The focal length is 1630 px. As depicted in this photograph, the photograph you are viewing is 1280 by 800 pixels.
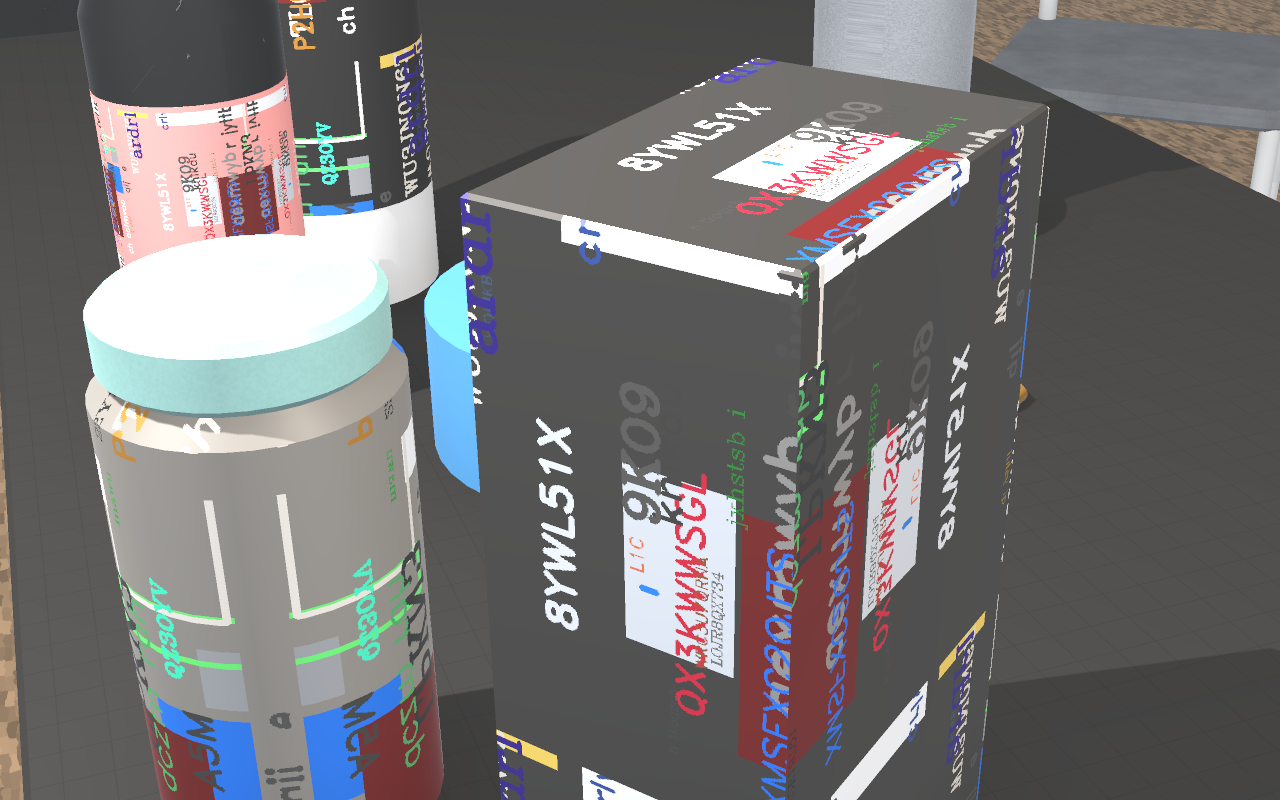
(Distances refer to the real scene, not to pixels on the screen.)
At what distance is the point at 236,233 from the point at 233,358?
221 mm

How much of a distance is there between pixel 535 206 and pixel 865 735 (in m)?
0.118

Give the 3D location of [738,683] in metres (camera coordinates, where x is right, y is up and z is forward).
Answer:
(0.016, -0.047, 0.271)

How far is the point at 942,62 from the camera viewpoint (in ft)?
2.151

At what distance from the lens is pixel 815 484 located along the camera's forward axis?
9.98 inches

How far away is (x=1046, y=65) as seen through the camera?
7.930 feet

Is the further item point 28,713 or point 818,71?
point 28,713

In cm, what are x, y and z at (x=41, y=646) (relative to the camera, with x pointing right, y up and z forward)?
(-16.1, -6.6, 44.0)

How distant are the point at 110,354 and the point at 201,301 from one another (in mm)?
21

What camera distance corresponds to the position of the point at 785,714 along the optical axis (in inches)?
10.53

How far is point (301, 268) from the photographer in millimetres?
330

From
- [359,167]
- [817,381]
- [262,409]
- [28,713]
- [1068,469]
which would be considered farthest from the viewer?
[359,167]

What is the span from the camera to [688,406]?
0.253 metres

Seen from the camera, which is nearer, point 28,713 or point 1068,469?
point 28,713

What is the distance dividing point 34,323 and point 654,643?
1.401ft

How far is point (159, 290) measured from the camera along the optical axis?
1.054 feet

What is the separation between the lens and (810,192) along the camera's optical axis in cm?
26.1

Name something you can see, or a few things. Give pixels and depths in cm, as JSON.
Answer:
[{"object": "jar", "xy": [267, 520], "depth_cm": 31.1}]
